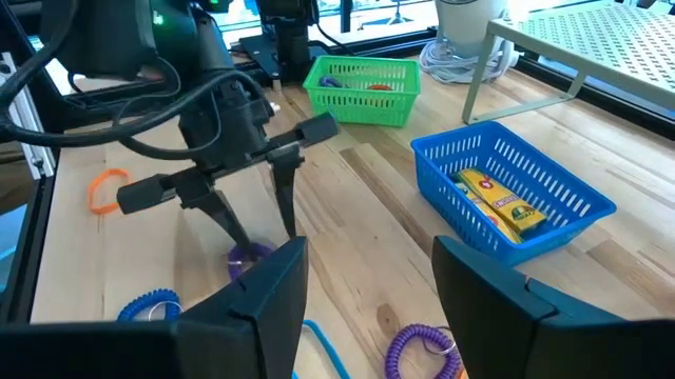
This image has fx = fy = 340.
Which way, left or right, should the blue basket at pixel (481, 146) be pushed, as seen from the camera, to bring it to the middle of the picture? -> Left
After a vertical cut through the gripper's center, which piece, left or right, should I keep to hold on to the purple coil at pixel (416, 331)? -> Right
